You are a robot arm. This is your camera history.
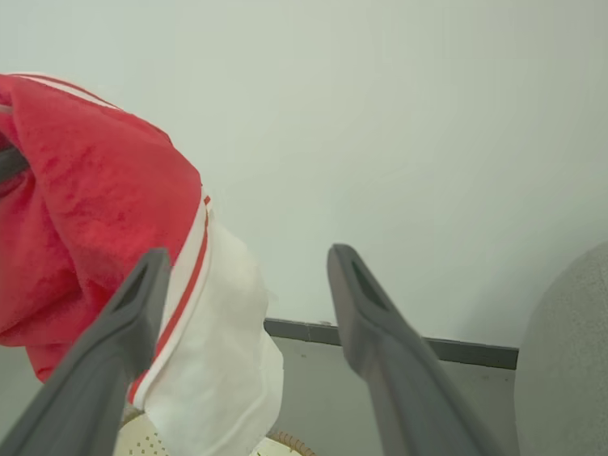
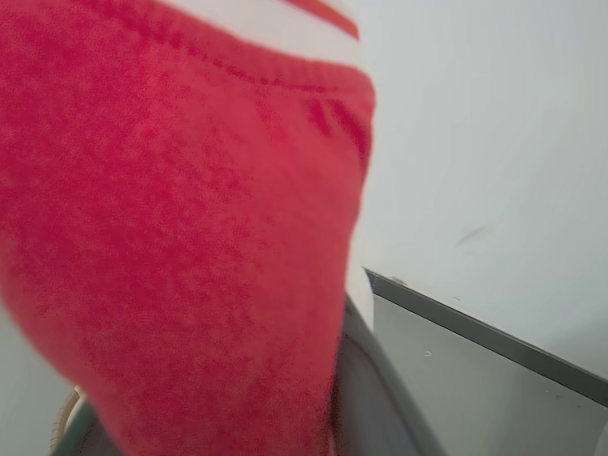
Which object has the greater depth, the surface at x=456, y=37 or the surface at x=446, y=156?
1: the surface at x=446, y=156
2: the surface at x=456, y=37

1

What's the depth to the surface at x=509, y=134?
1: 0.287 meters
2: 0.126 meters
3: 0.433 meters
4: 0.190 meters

3

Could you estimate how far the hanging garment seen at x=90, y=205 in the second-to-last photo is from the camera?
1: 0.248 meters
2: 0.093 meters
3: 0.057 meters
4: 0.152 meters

4

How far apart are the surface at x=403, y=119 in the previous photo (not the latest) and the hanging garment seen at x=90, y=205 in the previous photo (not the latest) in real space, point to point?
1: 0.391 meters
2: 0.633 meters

1

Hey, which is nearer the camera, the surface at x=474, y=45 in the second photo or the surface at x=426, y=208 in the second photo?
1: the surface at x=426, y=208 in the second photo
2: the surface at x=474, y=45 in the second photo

2

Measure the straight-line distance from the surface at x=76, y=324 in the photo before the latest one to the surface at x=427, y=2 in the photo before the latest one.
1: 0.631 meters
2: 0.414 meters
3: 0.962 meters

2

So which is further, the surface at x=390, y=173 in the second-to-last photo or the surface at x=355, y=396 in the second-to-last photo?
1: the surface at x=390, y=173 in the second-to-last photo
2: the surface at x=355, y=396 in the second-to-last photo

2

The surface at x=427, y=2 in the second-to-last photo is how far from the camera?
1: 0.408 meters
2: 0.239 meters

1

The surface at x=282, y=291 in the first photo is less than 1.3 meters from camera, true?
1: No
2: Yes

2

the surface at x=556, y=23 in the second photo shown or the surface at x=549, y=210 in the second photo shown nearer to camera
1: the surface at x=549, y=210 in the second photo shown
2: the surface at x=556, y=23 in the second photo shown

2

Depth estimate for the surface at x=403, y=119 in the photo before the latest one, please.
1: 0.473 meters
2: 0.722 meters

1

